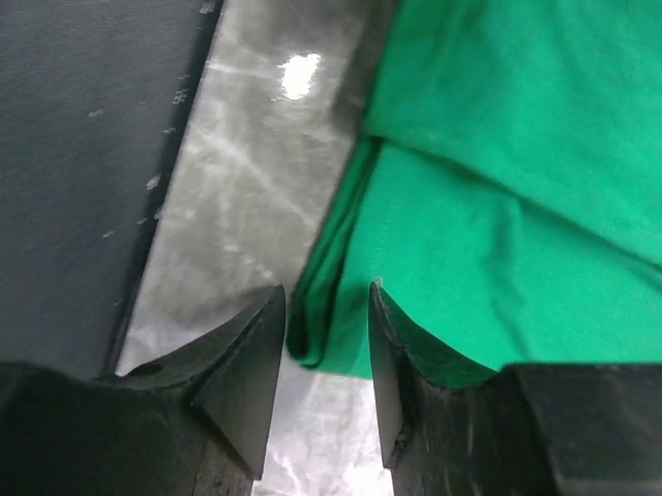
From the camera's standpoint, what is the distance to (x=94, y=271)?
0.125m

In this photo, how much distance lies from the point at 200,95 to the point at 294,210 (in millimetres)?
47

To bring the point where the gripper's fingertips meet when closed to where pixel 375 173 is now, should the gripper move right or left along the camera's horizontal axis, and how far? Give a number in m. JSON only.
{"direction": "right", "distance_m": 0.019}

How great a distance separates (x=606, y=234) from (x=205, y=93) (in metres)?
0.181

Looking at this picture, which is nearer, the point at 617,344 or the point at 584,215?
the point at 584,215

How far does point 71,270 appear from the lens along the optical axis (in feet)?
0.402

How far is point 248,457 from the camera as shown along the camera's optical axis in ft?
0.310

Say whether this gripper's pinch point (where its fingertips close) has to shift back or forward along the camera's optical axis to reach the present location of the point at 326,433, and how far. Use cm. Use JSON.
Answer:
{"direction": "forward", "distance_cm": 3.3}

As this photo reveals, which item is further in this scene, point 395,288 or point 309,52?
point 395,288

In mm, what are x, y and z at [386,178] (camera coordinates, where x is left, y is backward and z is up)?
(-17, -149, 25)

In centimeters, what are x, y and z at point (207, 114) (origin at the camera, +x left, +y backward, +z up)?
(4.0, -12.3, 4.0)

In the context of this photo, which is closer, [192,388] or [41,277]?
[192,388]

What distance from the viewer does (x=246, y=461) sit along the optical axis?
3.63 inches

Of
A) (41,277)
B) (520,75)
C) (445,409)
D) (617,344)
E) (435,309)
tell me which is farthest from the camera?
(617,344)

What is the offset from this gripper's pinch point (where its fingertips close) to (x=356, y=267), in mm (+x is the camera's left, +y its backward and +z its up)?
(-12, -2, 11)

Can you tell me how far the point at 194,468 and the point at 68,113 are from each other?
0.098 meters

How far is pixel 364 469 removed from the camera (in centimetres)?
20.0

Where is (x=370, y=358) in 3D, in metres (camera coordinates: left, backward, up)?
(-0.012, -0.150, -0.041)

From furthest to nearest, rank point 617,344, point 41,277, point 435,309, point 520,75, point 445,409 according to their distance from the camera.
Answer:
point 617,344, point 435,309, point 520,75, point 41,277, point 445,409

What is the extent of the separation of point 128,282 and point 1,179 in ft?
0.144

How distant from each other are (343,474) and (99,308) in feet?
0.451

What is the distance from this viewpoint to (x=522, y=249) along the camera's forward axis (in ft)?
0.590

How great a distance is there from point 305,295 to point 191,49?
0.088 metres

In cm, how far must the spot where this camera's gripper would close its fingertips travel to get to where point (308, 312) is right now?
0.9

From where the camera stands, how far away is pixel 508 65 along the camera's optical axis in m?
0.148

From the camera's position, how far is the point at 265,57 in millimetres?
124

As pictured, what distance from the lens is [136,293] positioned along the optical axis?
0.133 meters
